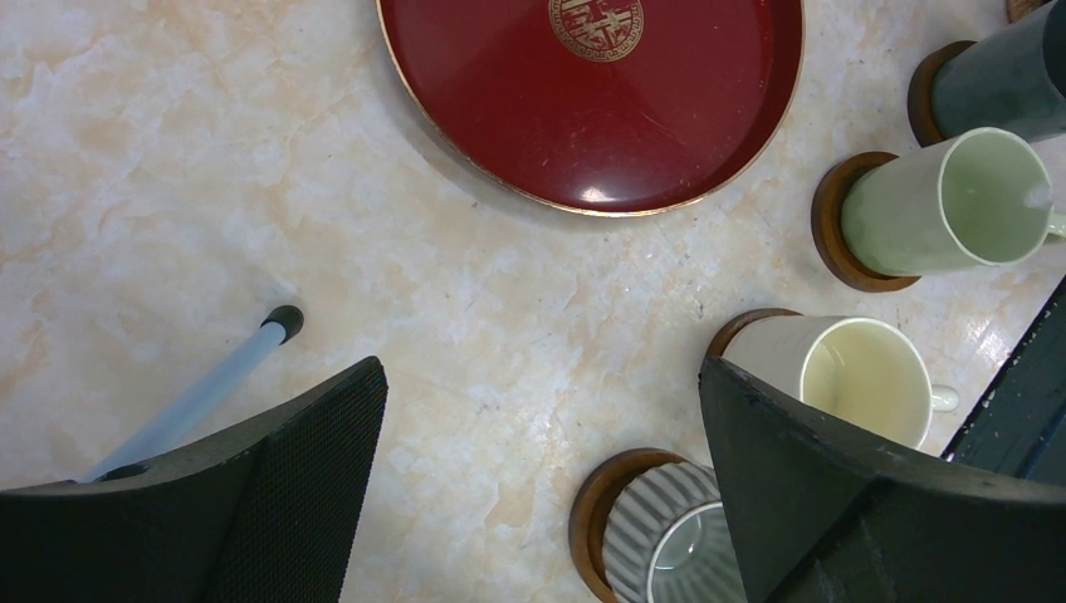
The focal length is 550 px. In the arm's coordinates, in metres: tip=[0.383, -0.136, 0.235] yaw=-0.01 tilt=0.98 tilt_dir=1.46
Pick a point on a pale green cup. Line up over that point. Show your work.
Pale green cup: pixel (971, 212)
Spot straight below the gripper: (490, 364)
Offset right in the image ≈ 0.329 m
Offset up in the image ≈ 0.106 m
Image right, in the arm's axes = (cos(yaw), sin(yaw)) = (cos(-0.01), sin(-0.01)) = (1.000, -0.010)
Image up, in the arm's axes = (-sin(yaw), cos(yaw)) = (0.010, 1.000)
Move = offset right * image right + offset up * image up = 0.329 * (1.000, -0.010) + 0.106 * (0.010, 1.000) = (0.330, 0.103) m
Goal = tip + move = (0.383, -0.136) + (0.330, 0.103) = (0.713, -0.033) m
Distance to move = sqrt(0.330^2 + 0.103^2) = 0.346 m
Lined up to begin with (within 0.02 m)? 0.346 >= 0.02, so no
